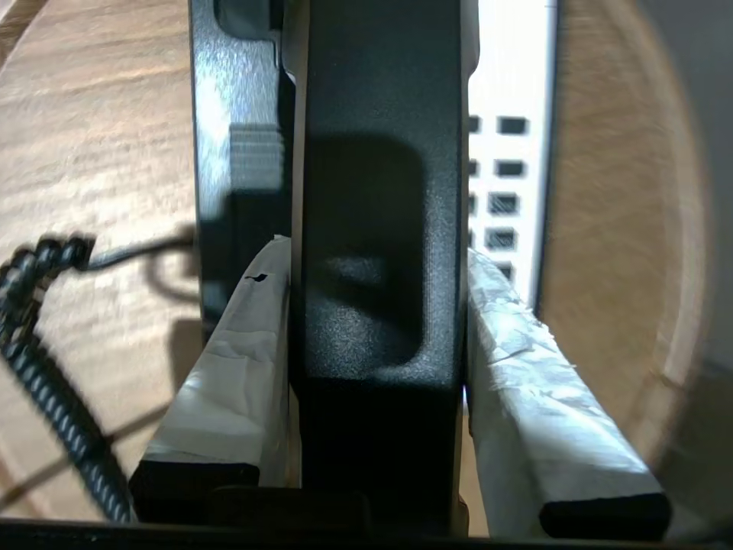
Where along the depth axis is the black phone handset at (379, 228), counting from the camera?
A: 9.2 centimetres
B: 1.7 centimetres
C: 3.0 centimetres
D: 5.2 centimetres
A: 9.2 centimetres
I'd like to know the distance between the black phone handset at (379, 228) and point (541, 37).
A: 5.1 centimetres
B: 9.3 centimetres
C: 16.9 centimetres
C: 16.9 centimetres
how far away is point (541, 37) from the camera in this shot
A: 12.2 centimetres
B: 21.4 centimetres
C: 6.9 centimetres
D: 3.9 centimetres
B: 21.4 centimetres
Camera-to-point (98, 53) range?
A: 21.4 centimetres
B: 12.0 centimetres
A: 21.4 centimetres
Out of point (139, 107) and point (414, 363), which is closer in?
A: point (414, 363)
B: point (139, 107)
A: point (414, 363)
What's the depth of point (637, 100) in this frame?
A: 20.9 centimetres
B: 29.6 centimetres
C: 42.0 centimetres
B: 29.6 centimetres
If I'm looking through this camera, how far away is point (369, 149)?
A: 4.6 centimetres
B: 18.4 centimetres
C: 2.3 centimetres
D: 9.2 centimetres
D: 9.2 centimetres
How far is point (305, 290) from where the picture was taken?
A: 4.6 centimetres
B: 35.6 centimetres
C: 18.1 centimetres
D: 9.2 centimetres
D: 9.2 centimetres
